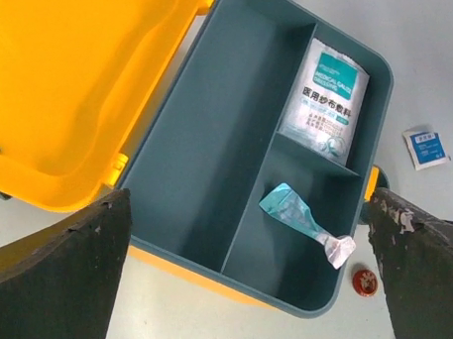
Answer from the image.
[request] Is a left pan the correct fix for the white pouch being off-centre?
[reply] No.
[request] To get closer to the white pouch, which way should the gripper slide sideways in the camera's view, right or left?
[reply] Right.
